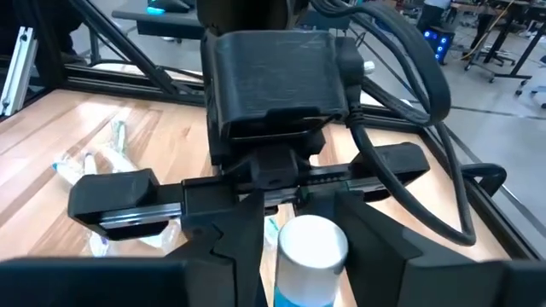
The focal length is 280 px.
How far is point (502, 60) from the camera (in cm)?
414.3
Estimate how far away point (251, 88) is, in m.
0.096
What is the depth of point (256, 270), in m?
0.086
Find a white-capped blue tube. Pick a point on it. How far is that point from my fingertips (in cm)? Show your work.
Where the fingertips would meet: at (300, 201), depth ≈ 10.9 cm
White-capped blue tube: at (313, 246), depth ≈ 8.6 cm
Ahead = object depth − fingertip depth = 8.6 − 10.9 = -2.3 cm
Right of the fingertips ≈ 0.2 cm
Down from the fingertips ≈ 1.0 cm
Straight-line distance = √(ahead² + right² + down²) = √((-2.3)² + 0.2² + 1.0²) = 2.5 cm
